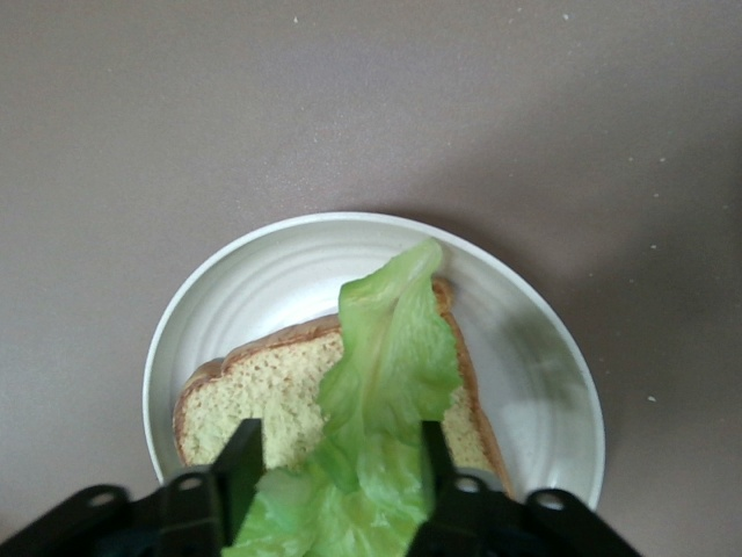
Side of the gripper the ruffled green lettuce leaf located at (x=394, y=347) is on (as seen in the image): right
The vertical direction in the picture that takes the beige plate located at (x=290, y=251) to the ruffled green lettuce leaf located at (x=394, y=347) is down.
Sideways direction for the beige plate located at (x=290, y=251) to reach alignment with the gripper, in image terms: right.
